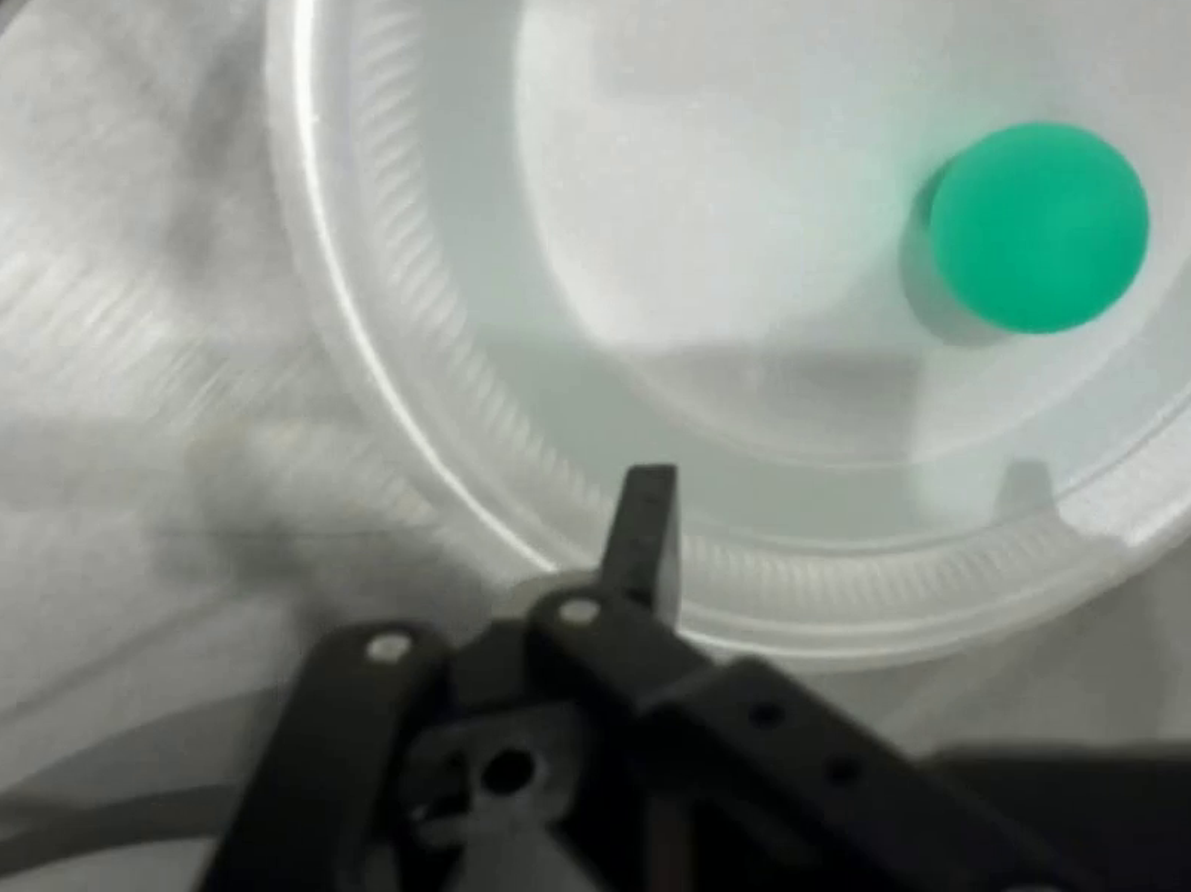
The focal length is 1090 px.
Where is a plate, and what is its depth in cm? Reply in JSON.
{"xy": [769, 18], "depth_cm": 19.7}
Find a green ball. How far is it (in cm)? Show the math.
Pixel: (1040, 226)
Edge pixels: (928, 228), (1148, 228)
Apparent size = 1148 - 928 = 220 px
True size ≈ 4.0 cm
Depth = focal length * true size / apparent size = 1090 * 4.0 / 220 = 19.8 cm
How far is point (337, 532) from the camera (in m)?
0.21
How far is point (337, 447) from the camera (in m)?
0.20
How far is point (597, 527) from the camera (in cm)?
20.8
